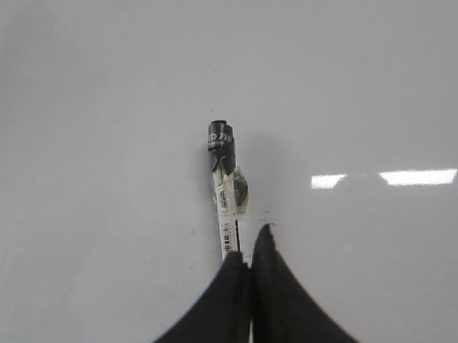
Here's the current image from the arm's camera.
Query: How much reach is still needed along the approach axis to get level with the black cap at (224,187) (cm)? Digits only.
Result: 20.9
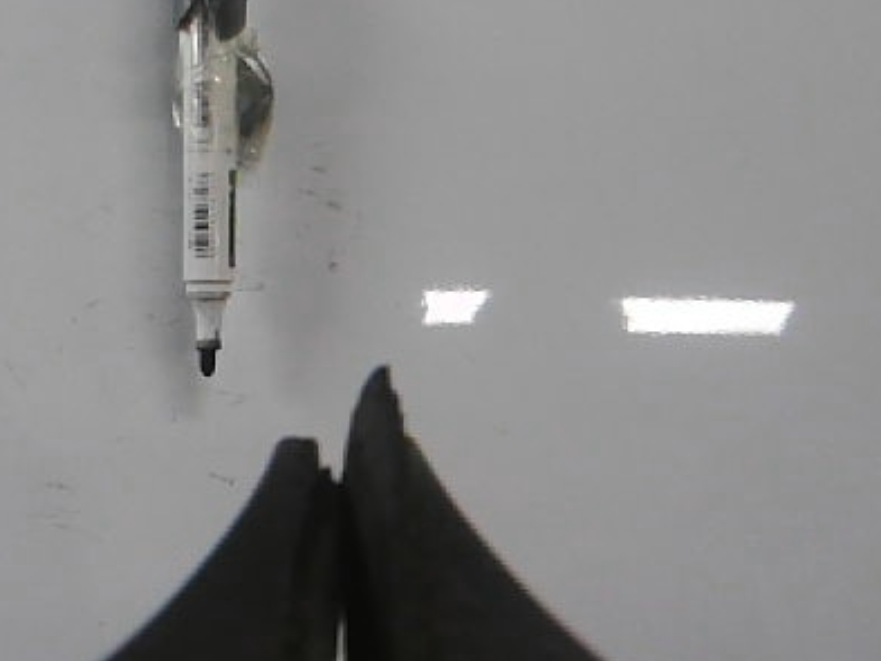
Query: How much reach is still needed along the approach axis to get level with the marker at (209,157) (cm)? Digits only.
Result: 20.0
